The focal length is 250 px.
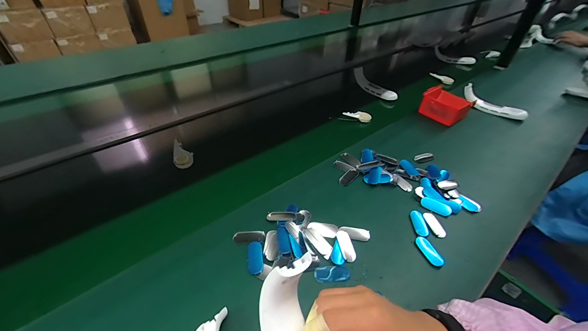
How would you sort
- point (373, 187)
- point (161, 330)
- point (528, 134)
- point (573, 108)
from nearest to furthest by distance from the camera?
point (161, 330) < point (373, 187) < point (528, 134) < point (573, 108)

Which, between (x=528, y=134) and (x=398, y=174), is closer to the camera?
(x=398, y=174)

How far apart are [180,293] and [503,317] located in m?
0.426

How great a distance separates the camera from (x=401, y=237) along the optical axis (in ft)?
1.572

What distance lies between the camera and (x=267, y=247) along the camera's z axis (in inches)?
17.75

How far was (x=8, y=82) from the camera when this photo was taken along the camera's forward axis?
1.401 metres

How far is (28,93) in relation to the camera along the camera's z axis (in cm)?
149.9

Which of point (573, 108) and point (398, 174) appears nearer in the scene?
point (398, 174)

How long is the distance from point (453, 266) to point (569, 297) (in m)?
1.021

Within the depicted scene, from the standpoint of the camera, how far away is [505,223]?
51.7 centimetres

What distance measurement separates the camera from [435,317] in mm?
272

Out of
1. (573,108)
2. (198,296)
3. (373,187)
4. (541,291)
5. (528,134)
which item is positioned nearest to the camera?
(198,296)

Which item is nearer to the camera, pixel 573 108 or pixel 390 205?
pixel 390 205

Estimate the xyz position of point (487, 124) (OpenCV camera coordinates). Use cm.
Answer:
(58.7, -12.5, 77.3)

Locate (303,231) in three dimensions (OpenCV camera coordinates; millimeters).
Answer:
(17, 121, 470)

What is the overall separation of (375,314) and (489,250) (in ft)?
1.254

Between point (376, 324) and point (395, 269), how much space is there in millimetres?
242

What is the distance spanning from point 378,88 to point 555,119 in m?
0.554

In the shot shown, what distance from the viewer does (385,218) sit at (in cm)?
51.5

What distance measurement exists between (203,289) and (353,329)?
10.56 inches

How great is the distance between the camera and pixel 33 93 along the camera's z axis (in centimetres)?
153.9

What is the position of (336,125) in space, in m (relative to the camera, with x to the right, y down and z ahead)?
(0.136, -0.126, 0.811)

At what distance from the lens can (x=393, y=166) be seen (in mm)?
618
